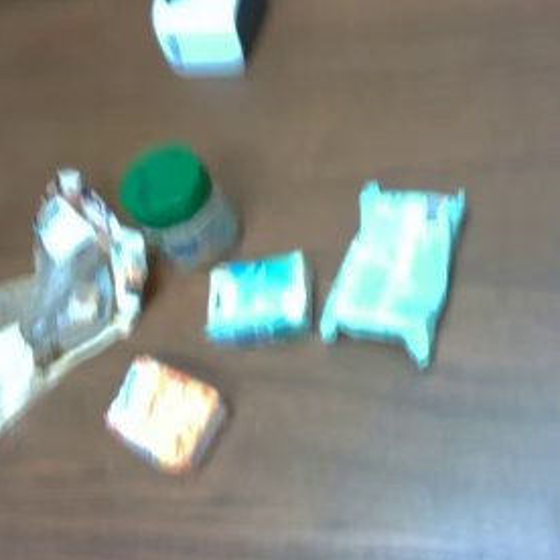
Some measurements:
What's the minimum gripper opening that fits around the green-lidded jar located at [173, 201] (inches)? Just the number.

2.4

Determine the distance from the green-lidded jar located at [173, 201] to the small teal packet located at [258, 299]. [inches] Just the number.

3.6

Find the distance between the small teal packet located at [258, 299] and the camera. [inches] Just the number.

18.1

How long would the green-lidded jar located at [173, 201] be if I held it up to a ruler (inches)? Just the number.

3.7

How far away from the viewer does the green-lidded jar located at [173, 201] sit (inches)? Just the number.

18.2

